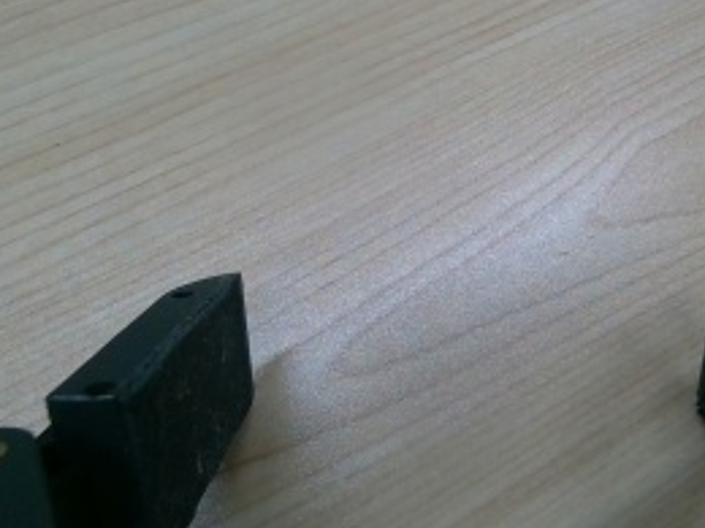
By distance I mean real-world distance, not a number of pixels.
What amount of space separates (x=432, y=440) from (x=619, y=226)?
0.058 meters

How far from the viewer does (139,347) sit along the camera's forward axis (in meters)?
0.073

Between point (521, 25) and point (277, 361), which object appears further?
point (521, 25)

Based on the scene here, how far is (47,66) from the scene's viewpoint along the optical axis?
15.2 cm

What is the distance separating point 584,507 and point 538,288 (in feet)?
0.131

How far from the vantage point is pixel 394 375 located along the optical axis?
4.12 inches

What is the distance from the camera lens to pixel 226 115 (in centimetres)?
13.9

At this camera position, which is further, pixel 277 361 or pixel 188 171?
pixel 188 171

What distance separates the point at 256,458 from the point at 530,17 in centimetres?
12.3

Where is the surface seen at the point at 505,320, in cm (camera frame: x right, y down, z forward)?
(2.9, 1.1, 10.7)

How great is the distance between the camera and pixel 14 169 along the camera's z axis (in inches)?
5.38

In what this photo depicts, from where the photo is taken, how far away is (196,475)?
0.078 m

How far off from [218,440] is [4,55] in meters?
0.124

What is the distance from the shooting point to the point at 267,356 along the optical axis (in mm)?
109

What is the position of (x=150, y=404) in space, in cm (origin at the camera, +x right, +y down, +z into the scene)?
(-2.2, 1.6, 6.8)

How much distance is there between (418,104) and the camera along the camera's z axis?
0.135m

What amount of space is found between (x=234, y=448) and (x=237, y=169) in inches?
2.35

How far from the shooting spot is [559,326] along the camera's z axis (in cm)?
10.6

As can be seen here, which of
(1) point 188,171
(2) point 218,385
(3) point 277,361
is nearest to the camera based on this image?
(2) point 218,385

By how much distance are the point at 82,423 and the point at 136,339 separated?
1.3 cm

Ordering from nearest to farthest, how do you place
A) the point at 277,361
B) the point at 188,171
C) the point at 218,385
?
1. the point at 218,385
2. the point at 277,361
3. the point at 188,171

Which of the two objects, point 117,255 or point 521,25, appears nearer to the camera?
point 117,255

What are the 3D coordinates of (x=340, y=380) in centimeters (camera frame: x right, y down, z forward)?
(-0.2, 2.1, 10.5)
